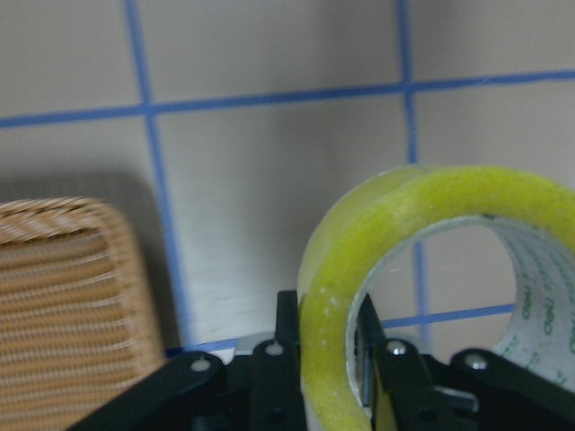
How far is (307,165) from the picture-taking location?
39.4 centimetres

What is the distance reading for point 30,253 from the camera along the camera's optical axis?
375mm

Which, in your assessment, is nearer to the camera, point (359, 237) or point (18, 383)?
point (359, 237)

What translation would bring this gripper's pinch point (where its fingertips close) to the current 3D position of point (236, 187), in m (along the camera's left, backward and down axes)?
(0.065, -0.231, -0.064)

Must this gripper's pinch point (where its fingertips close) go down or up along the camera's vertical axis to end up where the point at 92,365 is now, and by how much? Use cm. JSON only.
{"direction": "down", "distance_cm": 10.5}

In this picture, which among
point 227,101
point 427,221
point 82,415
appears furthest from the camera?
point 82,415

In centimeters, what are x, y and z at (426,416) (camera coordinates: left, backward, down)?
(-2.5, -7.9, 3.8)

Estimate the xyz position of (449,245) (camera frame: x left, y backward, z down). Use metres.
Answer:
(-0.155, -0.422, 0.032)

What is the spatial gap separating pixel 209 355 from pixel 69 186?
32.7 centimetres

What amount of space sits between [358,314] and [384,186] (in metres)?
0.042

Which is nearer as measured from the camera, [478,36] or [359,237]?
[359,237]

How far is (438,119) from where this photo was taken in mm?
400

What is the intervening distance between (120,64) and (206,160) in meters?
0.109

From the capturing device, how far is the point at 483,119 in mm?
405

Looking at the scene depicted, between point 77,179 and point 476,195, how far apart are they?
1.160 feet

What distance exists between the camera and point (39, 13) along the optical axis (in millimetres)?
350

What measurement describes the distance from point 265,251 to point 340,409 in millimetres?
279

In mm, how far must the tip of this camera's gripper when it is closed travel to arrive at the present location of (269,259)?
248

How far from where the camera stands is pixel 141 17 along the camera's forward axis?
0.359 metres

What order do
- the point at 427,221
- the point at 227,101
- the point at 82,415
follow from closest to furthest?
the point at 427,221 < the point at 227,101 < the point at 82,415

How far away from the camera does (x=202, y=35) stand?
0.366m

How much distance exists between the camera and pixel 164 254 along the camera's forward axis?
394 mm

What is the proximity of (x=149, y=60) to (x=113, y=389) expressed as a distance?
309 millimetres

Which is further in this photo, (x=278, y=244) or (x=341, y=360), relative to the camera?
(x=278, y=244)

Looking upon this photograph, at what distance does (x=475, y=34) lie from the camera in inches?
15.38

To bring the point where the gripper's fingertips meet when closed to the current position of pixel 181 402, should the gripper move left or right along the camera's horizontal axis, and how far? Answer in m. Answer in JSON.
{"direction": "left", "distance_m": 0.037}

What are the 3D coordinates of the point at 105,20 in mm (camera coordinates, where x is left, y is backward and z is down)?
(161, -356, -165)
